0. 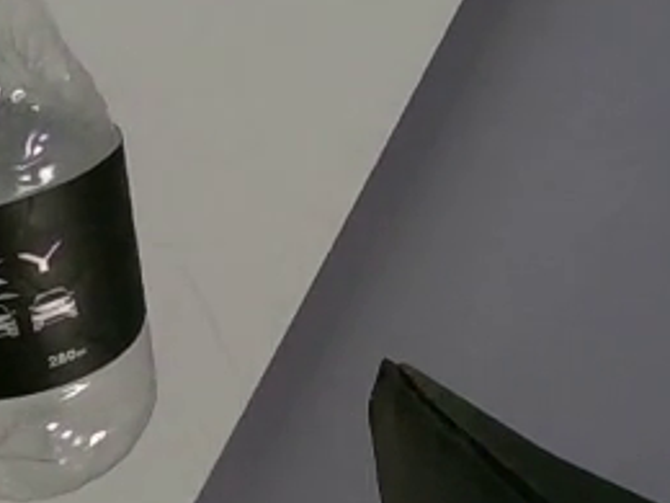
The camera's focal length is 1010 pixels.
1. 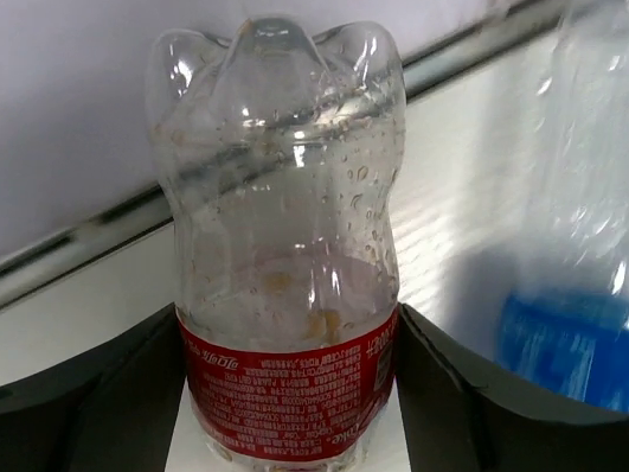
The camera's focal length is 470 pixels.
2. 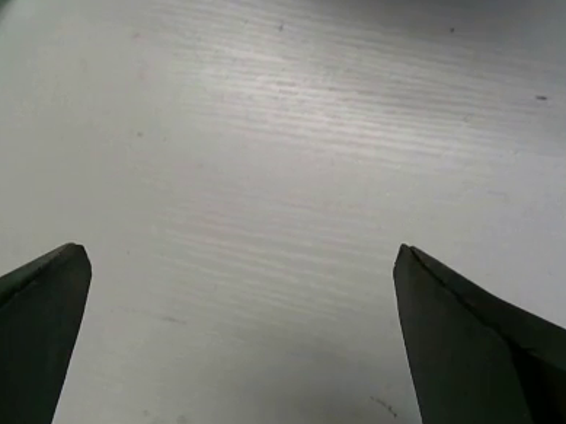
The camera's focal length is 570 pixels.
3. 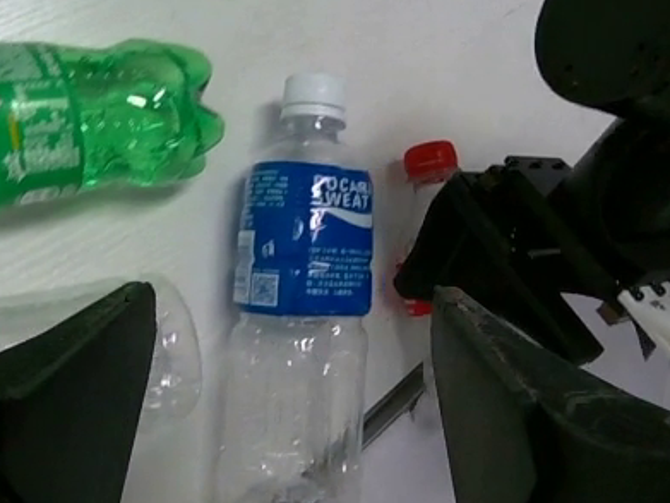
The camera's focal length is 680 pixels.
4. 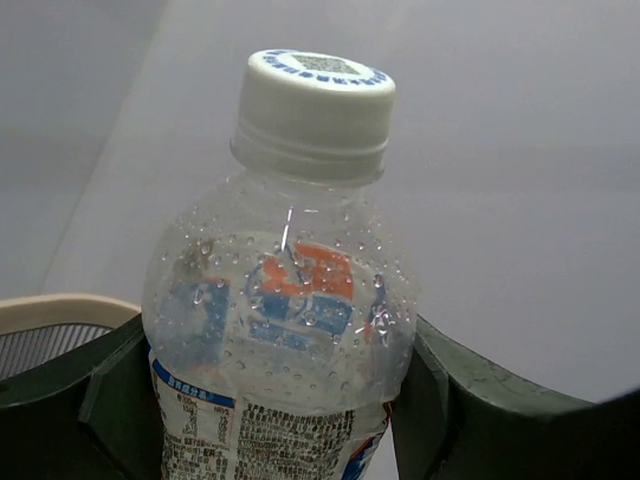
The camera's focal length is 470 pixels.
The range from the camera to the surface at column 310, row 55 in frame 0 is 0.343 m.
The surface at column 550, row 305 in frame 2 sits 0.260 m from the camera.
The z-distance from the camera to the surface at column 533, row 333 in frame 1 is 0.162 m.
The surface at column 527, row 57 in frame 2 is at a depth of 0.259 m.
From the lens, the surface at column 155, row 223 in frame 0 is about 0.310 m away.
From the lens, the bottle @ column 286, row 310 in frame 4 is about 0.097 m away.
